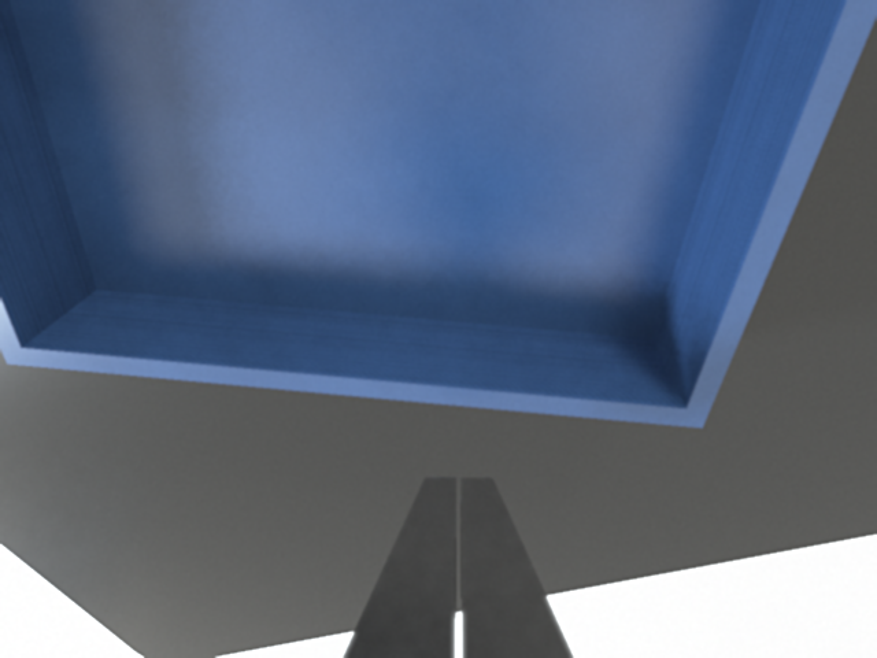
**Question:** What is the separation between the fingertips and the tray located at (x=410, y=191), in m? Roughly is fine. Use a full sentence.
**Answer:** Distance from the claw tips to the tray located at (x=410, y=191) is estimated at 0.07m.

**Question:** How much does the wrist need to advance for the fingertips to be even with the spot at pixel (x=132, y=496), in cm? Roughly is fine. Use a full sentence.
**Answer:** In the gripper's forward direction, the gap from the tips to the spot at pixel (x=132, y=496) measures 5cm.

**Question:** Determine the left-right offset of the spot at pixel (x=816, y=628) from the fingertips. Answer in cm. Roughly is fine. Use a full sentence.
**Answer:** The off-center distance of the spot at pixel (x=816, y=628) from the gripper centerline is 14cm to the right.

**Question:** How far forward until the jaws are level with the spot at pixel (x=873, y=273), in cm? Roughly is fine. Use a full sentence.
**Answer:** The axial distance from the jaws to the spot at pixel (x=873, y=273) is 5cm.

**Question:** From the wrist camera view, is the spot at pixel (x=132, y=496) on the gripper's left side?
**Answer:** yes

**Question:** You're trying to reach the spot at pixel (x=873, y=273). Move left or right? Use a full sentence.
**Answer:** Relative to the end effector, the spot at pixel (x=873, y=273) falls on the right.

